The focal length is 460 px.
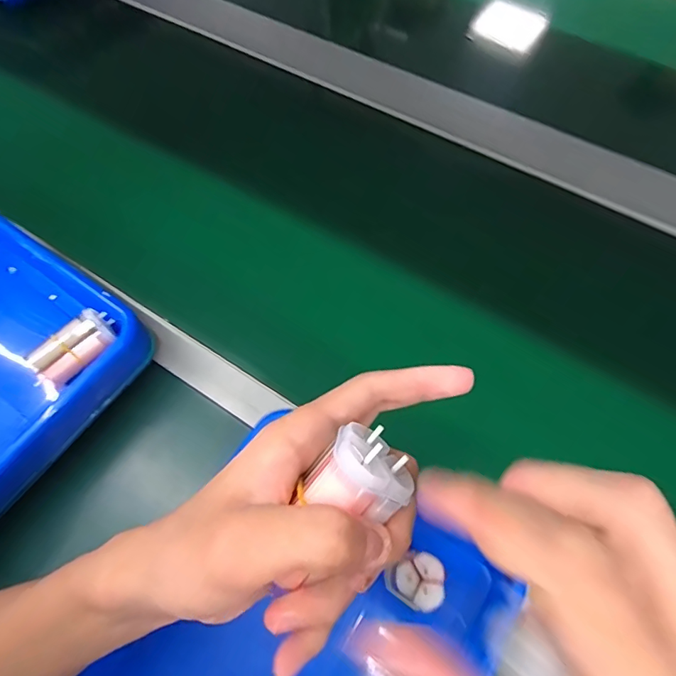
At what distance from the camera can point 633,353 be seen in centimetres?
66.4

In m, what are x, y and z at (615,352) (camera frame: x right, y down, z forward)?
(0.414, 0.022, 0.683)

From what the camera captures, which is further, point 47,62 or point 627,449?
point 47,62

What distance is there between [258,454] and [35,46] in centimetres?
96.2

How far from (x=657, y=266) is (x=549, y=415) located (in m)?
0.266

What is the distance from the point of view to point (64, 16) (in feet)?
2.614

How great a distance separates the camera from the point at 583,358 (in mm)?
712

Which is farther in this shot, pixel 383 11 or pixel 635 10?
pixel 635 10

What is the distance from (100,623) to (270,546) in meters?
0.126

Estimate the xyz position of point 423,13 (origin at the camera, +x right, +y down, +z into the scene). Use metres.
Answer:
(0.266, -1.009, 1.424)

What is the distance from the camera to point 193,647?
0.355 metres

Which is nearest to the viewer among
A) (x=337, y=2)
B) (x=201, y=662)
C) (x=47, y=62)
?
(x=201, y=662)

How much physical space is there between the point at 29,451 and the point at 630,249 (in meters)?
0.776

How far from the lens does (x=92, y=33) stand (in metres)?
0.823

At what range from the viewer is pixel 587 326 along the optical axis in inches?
28.14

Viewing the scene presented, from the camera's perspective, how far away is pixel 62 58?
82.2cm

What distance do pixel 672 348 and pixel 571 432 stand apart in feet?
0.589

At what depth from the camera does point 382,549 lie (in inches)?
6.46

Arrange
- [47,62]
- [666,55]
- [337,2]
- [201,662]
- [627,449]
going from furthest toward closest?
1. [666,55]
2. [337,2]
3. [47,62]
4. [627,449]
5. [201,662]

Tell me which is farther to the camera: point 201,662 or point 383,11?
point 383,11

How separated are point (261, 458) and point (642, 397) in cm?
65.3

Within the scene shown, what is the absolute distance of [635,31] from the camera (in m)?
1.572

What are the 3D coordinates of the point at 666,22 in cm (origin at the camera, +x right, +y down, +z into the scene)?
(107.7, -103.5, 150.1)
